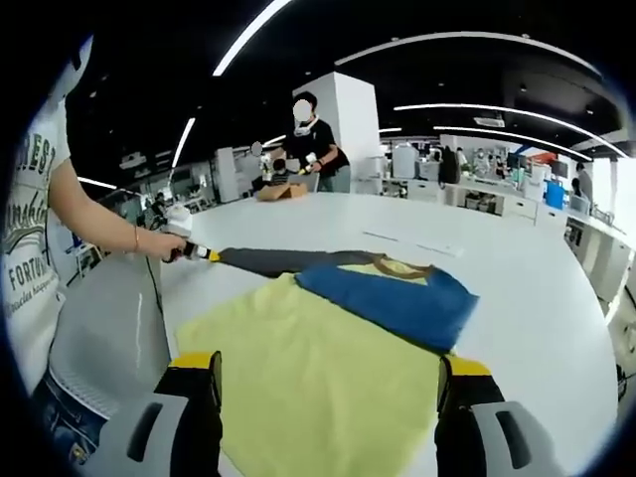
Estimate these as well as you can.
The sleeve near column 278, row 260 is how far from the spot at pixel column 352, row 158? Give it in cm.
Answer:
~267.5 cm
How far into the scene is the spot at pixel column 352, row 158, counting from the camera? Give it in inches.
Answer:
~107.2 in
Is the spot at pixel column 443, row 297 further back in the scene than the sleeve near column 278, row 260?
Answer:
nope
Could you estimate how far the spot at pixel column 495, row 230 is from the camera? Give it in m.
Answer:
~0.582 m
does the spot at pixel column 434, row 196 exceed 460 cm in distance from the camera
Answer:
nope
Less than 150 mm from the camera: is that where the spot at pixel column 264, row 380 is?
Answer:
nope
